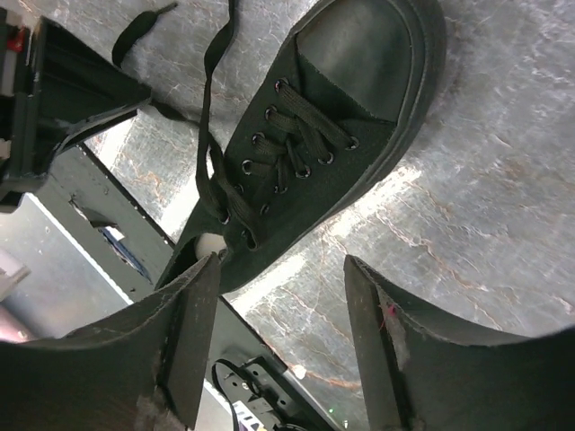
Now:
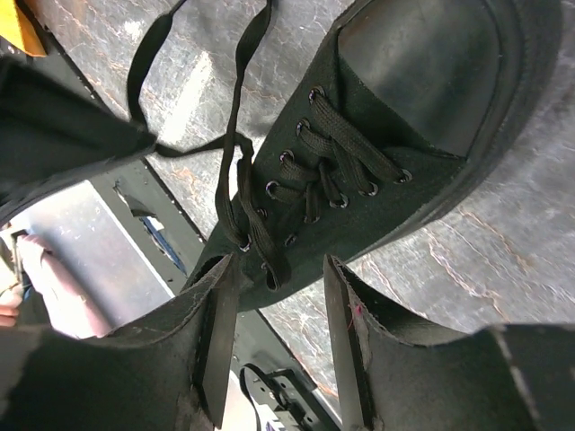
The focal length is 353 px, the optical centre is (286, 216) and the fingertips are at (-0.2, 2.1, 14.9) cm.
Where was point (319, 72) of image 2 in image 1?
[282, 66]
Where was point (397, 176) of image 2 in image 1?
[348, 142]
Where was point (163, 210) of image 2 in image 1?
[125, 218]
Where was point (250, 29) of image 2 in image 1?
[216, 40]
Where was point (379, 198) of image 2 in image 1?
[335, 165]
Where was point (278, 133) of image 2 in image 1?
[249, 119]
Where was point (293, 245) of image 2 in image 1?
[267, 214]
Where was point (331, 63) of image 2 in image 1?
[293, 58]
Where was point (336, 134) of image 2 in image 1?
[300, 112]
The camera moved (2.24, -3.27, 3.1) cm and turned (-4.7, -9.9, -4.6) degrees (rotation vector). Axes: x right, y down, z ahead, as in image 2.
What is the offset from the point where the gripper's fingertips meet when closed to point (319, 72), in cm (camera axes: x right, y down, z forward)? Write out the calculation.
Match in image 1: (282, 66)
Lens distortion: small
Corrected for the turn = (282, 66) rotated by (4.7, 9.9, 4.6) degrees = (359, 30)
Parallax in y = 30 - 72 = -42 px
Pixels from centre = 30 - 216 = -186 px
Depth = (focal length × move down - pixels from centre × move ahead) / parallax = (353 × (-3.27) - (-186) × 3.1) / (-42) = (-1154.31 - (-576.6)) / (-42) = -577.71 / (-42) = 13.8 cm
Right of the camera = (x - centre x) × depth / focal length = (319 - 286) × 13.8 / 353 = 1.3 cm
Down from the camera = (y - centre y) × depth / focal length = (72 - 216) × 13.8 / 353 = -5.6 cm
From the fingertips = (right, down, depth) - fingertips = (1.3, -5.6, 13.8) - (-0.2, 2.1, 14.9) = (1.5, -7.7, -1.1) cm
Would the fingertips close on that exact spot? no
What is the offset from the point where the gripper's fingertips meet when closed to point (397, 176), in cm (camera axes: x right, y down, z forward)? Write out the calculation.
Match in image 1: (348, 142)
Lens distortion: small
Corrected for the turn = (348, 142) rotated by (4.7, 9.9, 4.6) degrees = (423, 115)
Parallax in y = 115 - 176 = -61 px
Pixels from centre = 115 - 216 = -101 px
Depth = (focal length × move down - pixels from centre × move ahead) / parallax = (353 × (-3.27) - (-101) × 3.1) / (-61) = (-1154.31 - (-313.1)) / (-61) = -841.21 / (-61) = 13.8 cm
Right of the camera = (x - centre x) × depth / focal length = (397 - 286) × 13.8 / 353 = 4.3 cm
Down from the camera = (y - centre y) × depth / focal length = (176 - 216) × 13.8 / 353 = -1.6 cm
From the fingertips = (right, down, depth) - fingertips = (4.3, -1.6, 13.8) - (-0.2, 2.1, 14.9) = (4.5, -3.7, -1.1) cm
Would the fingertips close on that exact spot? no
